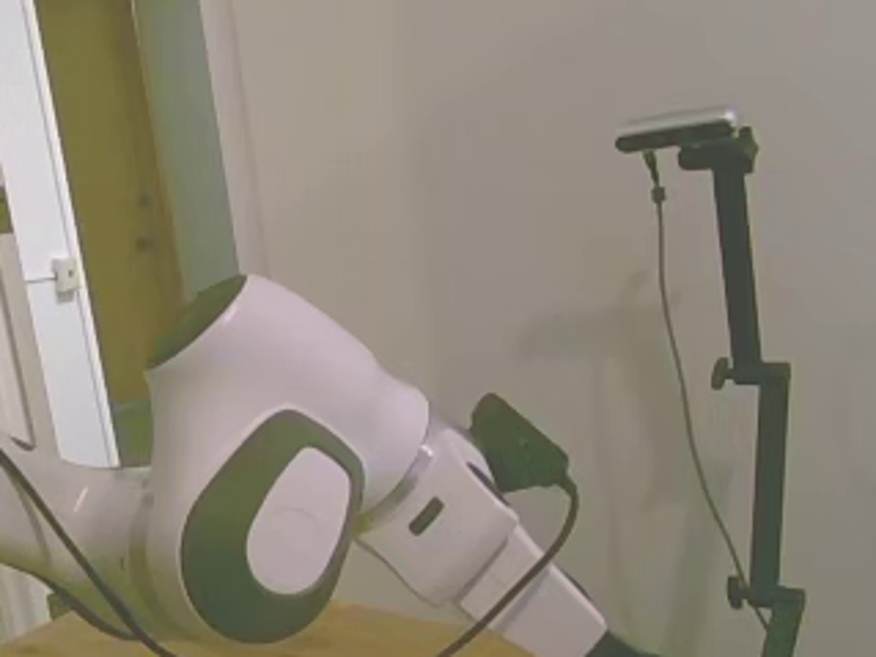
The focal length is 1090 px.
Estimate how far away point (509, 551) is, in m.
0.541
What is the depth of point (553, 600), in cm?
54.2
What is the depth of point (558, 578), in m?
0.539
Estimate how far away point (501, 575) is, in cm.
54.0
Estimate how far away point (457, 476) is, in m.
0.552
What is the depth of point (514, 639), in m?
0.545
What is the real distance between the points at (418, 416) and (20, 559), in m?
0.219
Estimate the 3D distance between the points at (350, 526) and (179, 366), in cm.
11.0
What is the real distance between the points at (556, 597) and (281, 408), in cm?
16.7
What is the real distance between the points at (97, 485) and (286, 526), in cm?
13.7
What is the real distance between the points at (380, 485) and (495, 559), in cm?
6.9
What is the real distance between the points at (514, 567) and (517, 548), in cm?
1.0
